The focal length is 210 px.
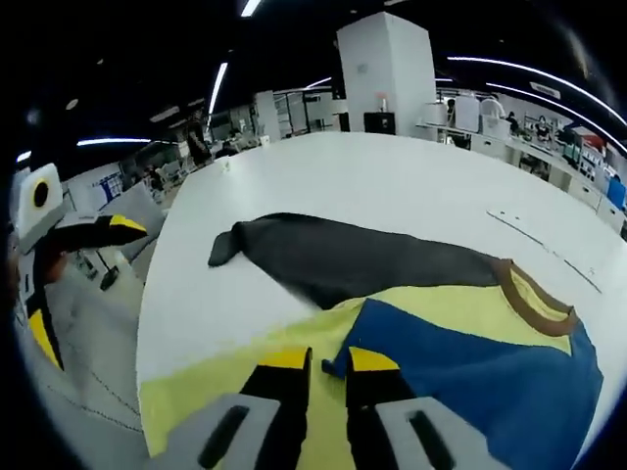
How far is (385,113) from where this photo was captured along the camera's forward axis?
6.604 feet

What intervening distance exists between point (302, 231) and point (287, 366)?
21.8cm

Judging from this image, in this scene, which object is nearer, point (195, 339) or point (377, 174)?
point (195, 339)

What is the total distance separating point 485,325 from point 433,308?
5.4 cm

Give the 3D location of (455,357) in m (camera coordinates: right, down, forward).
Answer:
(0.099, 0.079, 0.117)

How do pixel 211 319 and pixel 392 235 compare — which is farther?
pixel 392 235

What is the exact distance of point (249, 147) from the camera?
466.0cm

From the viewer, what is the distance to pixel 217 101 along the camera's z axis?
4.142 meters

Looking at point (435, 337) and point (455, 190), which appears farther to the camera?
point (455, 190)

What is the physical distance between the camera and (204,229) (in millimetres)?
379

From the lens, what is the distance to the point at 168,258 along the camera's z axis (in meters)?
0.319

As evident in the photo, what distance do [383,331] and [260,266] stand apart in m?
0.171

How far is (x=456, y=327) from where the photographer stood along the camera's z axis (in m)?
0.140

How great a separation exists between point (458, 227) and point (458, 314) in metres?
0.160

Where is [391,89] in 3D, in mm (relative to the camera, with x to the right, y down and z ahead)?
(836, -2010, 1868)

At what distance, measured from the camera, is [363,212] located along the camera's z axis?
320 mm

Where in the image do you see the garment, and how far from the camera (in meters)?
(411,323), 0.143 meters

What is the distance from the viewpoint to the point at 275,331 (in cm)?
17.7
